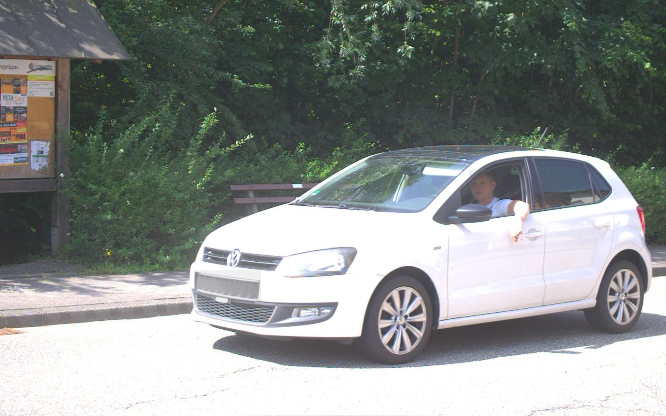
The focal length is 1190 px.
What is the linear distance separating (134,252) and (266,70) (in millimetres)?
5640

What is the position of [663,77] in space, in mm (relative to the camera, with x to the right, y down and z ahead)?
(4738, -1795, 16947)

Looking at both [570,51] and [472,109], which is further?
[472,109]

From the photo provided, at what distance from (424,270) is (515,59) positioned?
9.76 meters

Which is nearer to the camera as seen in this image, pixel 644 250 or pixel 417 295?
pixel 417 295

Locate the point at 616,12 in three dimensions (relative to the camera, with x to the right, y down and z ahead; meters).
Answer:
(4.46, -2.96, 18.55)

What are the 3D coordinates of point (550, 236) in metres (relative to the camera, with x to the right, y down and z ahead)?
(1.59, 0.24, 8.58)

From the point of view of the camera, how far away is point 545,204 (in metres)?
9.21

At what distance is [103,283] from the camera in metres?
10.6

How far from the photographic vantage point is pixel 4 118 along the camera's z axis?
454 inches

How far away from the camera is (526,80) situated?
18.9 metres

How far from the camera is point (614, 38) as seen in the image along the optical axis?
56.4 ft

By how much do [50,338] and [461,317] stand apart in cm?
293

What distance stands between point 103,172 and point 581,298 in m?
5.00

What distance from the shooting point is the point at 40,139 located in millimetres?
11830

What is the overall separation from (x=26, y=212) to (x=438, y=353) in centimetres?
906

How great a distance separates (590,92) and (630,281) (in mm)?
10531

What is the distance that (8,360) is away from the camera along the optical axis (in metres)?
7.56

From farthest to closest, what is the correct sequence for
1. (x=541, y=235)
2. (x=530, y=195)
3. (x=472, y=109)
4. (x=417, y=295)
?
(x=472, y=109), (x=530, y=195), (x=541, y=235), (x=417, y=295)

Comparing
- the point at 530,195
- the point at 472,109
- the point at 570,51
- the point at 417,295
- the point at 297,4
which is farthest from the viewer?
the point at 472,109

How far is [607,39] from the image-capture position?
1764 centimetres

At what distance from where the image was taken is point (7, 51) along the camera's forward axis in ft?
35.3

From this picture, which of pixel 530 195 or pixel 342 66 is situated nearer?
pixel 530 195
